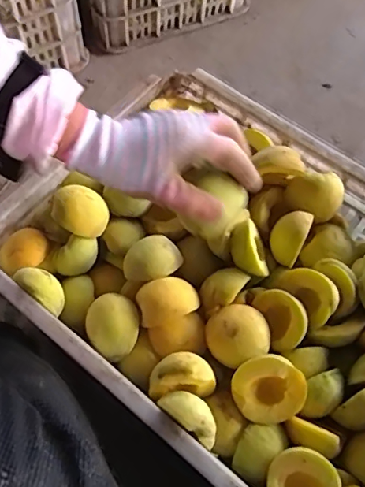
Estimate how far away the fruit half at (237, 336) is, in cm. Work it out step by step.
Opposite edges: (205, 336), (270, 336)
Real size ≈ 6.4 cm
Size in the image = 270 − 205 = 65 px
Focal length ≈ 490 px
Depth = focal length × real size ÷ size in the image = 490 × 6.4 ÷ 65 = 48.2 cm
